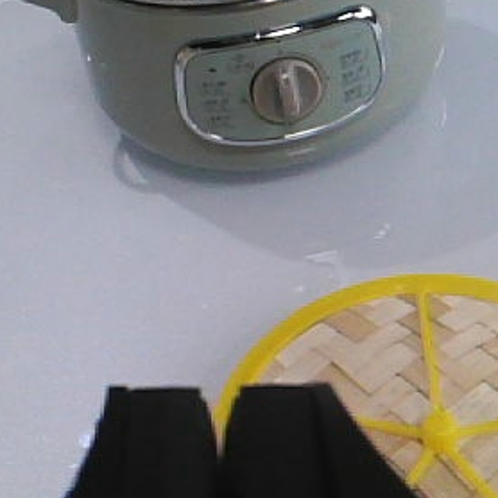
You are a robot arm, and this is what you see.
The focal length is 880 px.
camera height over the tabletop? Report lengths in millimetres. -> Roughly 397 mm
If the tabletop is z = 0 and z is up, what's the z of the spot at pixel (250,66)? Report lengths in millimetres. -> Roughly 106 mm
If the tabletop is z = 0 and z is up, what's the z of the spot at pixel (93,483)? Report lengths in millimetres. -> Roughly 313 mm
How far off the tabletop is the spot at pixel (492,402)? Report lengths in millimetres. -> Roughly 38 mm
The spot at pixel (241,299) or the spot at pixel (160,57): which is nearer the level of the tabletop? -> The spot at pixel (241,299)
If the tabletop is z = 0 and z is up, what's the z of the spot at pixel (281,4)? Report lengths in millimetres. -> Roughly 135 mm
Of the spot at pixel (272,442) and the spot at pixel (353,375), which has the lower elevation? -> The spot at pixel (353,375)
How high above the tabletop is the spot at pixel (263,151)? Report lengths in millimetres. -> Roughly 41 mm
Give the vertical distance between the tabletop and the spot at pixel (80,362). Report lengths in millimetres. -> Roughly 0 mm
